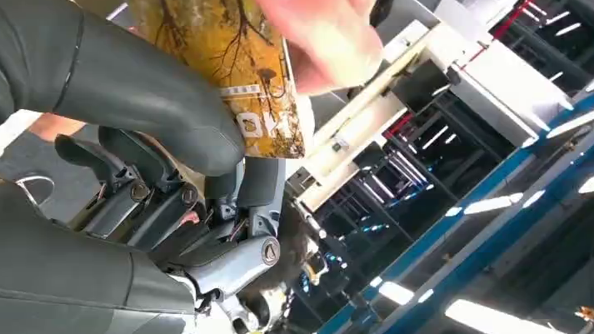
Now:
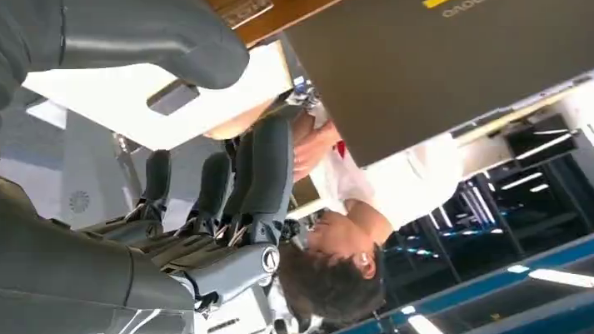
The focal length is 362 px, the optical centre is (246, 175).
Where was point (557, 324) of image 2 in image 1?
[495, 245]
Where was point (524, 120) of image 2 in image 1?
[404, 72]
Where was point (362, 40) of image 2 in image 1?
out of view
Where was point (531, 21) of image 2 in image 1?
out of view
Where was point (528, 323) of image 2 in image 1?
[473, 253]
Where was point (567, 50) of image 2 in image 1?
out of view
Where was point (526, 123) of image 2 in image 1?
[407, 74]
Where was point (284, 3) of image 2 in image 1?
out of view
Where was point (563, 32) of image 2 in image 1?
out of view
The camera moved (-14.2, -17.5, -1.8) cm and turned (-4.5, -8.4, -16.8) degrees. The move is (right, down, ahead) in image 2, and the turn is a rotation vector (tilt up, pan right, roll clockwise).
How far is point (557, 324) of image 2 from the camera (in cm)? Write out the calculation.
Match in image 1: (495, 245)
Lens distortion: small
With the camera's turn undone = (495, 245) rotated by (4.5, 8.4, 16.8) degrees = (544, 306)
Disparity in y = 306 - 324 = -18 px
Pixels from centre = 306 - 175 = 131 px
Depth = (focal length * move down - pixels from centre * move ahead) / disparity = (362 * (-17.5) - 131 * (-1.8)) / (-18) = (-6335 - (-235.8)) / (-18) = -6099.2 / (-18) = 338.8 cm
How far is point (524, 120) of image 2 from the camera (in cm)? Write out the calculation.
Match in image 1: (404, 72)
Lens distortion: small
With the camera's turn undone = (404, 72) rotated by (4.5, 8.4, 16.8) degrees = (507, 95)
Disparity in y = 95 - 120 = -25 px
Pixels from centre = 95 - 175 = -80 px
Depth = (focal length * move down - pixels from centre * move ahead) / disparity = (362 * (-17.5) - (-80) * (-1.8)) / (-25) = (-6335 - 144) / (-25) = -6479 / (-25) = 259.2 cm
